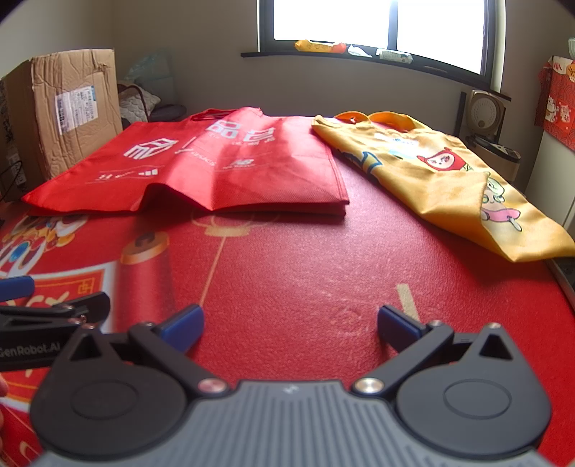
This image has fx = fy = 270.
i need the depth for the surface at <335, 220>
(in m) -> The camera is 0.235 m from the surface at <335, 220>.
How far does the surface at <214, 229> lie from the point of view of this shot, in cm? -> The depth is 22.5 cm.
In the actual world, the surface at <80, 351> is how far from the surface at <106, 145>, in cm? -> I'd say 55.4 cm.
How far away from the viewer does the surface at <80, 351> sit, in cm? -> About 5.7 cm from the camera.
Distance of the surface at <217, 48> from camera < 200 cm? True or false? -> True.
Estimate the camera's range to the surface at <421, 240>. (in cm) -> Depth: 21.3 cm.
